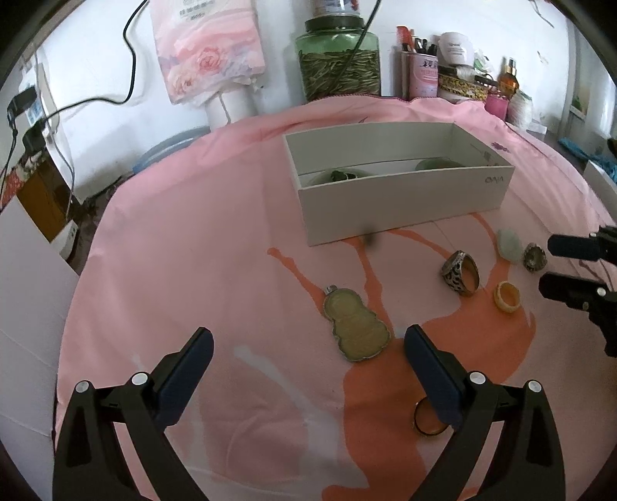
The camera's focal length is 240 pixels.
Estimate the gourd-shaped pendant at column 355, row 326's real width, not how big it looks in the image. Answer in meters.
0.025 m
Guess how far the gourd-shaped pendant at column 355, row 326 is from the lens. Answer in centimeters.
12.1 cm
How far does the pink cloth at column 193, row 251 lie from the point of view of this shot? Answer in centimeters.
17.3 cm
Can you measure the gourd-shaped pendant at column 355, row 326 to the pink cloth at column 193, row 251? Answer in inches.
5.3 in
